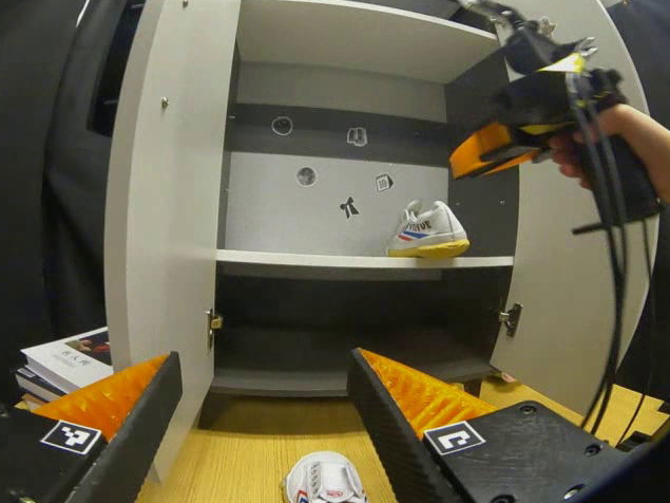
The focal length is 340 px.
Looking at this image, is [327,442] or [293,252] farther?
[293,252]

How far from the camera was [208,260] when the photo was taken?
0.36m

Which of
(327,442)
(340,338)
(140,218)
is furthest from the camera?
(340,338)

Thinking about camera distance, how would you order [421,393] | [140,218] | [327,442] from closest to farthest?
[421,393], [140,218], [327,442]

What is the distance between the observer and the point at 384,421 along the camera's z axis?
108 mm

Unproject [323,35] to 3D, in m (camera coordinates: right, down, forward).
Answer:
(-0.003, -0.437, 0.494)

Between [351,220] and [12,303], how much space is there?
2.968ft

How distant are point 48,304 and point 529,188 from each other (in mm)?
1190

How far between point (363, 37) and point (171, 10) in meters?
0.46

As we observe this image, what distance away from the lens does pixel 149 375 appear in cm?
12.5

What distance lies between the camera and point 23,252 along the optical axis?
1.992 feet

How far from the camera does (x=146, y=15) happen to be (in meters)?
0.13

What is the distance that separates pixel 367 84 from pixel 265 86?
0.22m

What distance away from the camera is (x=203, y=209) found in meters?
0.33

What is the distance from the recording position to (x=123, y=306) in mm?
156

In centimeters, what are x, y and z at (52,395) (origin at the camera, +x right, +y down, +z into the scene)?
(-42.7, 29.1, 35.2)

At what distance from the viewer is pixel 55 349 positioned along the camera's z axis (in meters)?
0.42

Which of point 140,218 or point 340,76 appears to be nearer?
point 140,218

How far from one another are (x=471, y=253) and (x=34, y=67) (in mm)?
1201

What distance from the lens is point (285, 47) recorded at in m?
0.54

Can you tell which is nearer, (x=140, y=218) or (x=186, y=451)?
(x=140, y=218)

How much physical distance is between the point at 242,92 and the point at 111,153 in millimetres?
557

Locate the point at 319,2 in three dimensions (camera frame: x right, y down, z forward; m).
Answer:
(-0.004, -0.433, 0.390)
